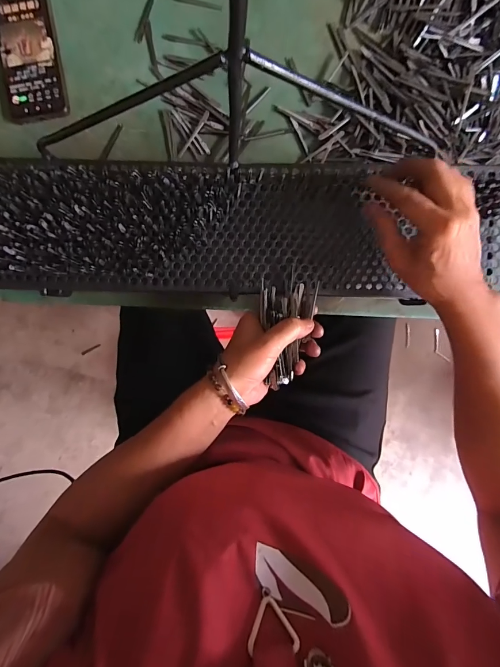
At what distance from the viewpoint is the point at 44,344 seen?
3.372 ft

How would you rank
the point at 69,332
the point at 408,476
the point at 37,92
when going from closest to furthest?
the point at 37,92
the point at 69,332
the point at 408,476

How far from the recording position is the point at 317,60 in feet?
1.32

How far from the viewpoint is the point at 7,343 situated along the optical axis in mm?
1073

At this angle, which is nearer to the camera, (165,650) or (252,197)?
(165,650)

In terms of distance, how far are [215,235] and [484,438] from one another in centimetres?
33.2

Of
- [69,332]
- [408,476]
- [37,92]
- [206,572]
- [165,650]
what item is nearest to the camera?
[165,650]

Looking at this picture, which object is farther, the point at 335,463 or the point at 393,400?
the point at 393,400

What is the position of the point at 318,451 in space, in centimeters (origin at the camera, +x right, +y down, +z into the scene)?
(7.9, 13.6, 40.3)

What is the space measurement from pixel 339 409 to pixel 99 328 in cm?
83.1

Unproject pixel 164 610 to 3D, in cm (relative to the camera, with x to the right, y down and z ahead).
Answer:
(-5.3, 16.6, 20.8)

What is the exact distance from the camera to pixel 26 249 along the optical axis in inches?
13.08

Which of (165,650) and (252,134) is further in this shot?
(252,134)

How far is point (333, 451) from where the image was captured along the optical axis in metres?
0.42

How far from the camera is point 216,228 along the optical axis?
352 millimetres

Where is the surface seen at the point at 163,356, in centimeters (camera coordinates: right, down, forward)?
(-13.9, 3.3, 51.9)

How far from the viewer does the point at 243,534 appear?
0.25m

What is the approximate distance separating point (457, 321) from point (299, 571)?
0.24 metres

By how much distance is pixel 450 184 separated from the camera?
10.59 inches

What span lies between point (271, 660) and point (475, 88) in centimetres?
57.2

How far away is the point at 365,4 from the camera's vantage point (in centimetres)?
39.8

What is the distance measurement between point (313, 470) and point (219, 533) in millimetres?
160

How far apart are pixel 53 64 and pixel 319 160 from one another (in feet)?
1.19
